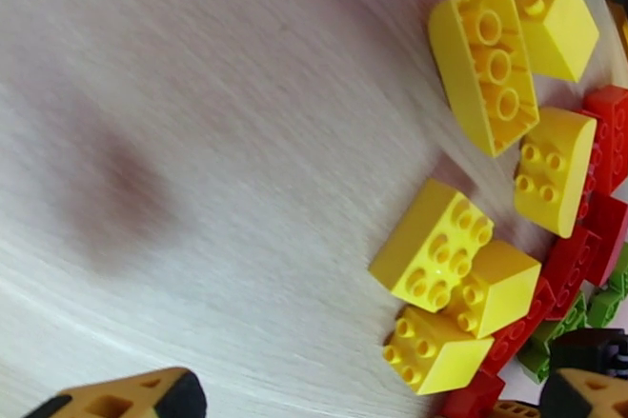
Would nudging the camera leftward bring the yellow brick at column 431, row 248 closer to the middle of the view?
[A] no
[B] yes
[A]

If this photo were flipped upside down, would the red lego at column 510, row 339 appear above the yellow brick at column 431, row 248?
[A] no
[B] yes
[B]

